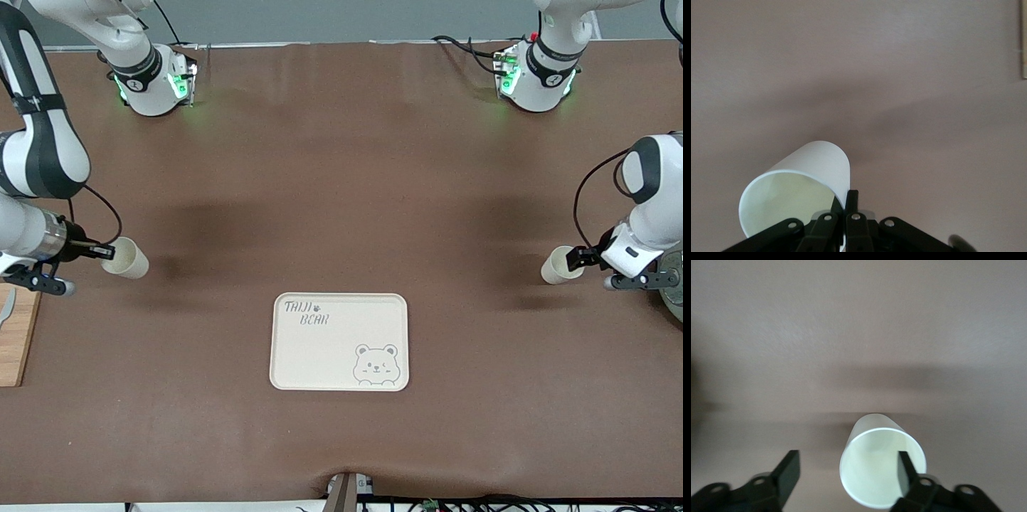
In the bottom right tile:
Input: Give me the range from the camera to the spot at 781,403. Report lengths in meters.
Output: Roughly 0.251 meters.
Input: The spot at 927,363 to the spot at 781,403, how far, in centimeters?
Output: Straight line: 18.5 centimeters.
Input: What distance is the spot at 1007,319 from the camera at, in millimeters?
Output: That's 242 millimeters.
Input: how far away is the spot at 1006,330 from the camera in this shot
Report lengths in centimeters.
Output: Close to 24.4 centimeters.
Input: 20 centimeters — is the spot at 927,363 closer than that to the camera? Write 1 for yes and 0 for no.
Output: 0
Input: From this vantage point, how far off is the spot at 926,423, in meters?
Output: 0.258 meters from the camera.
